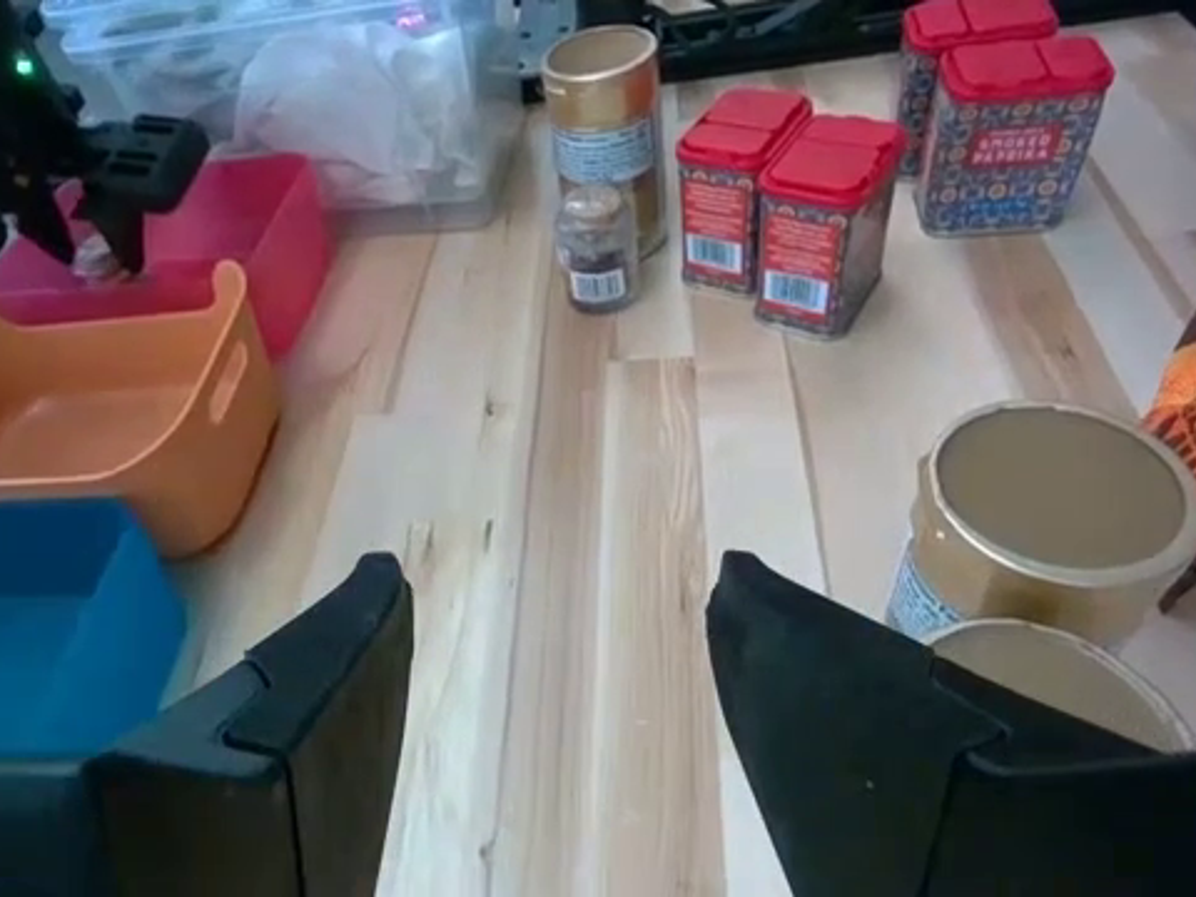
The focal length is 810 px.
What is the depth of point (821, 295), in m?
0.381
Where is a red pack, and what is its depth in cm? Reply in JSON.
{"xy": [733, 140], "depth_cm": 38.9}
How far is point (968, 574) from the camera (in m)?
0.198
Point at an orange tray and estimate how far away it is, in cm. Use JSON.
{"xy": [118, 407], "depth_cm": 47.1}
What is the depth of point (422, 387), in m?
0.435
